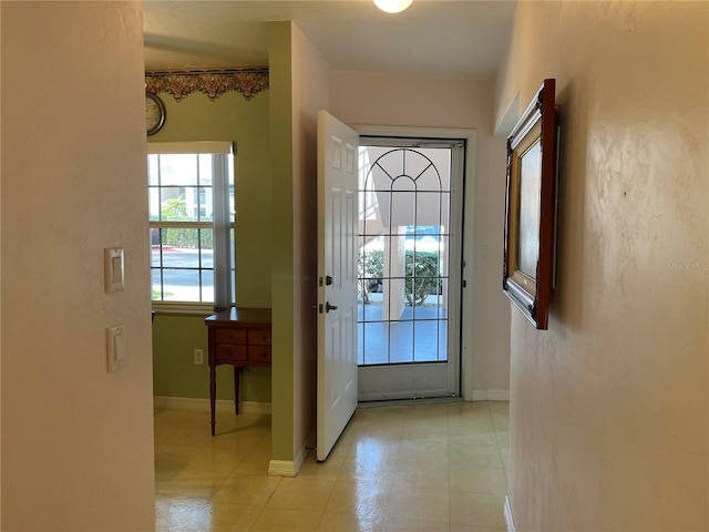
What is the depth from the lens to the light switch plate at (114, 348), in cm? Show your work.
Edges: (114, 326), (116, 370)
Physical span across the view ≈ 10.1 cm
Span in pixels = √((116 − 114)² + (370 − 326)²) = 44 px
Focal length ≈ 550 px
Depth = focal length × physical span / span in pixels = 550 × 10.1 / 44 = 126.2 cm
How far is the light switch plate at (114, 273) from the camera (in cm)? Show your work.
Edges: (114, 247), (114, 292)
Physical span across the view ≈ 10.1 cm
Span in pixels = 292 − 247 = 45 px
Depth = focal length × physical span / span in pixels = 550 × 10.1 / 45 = 123.4 cm
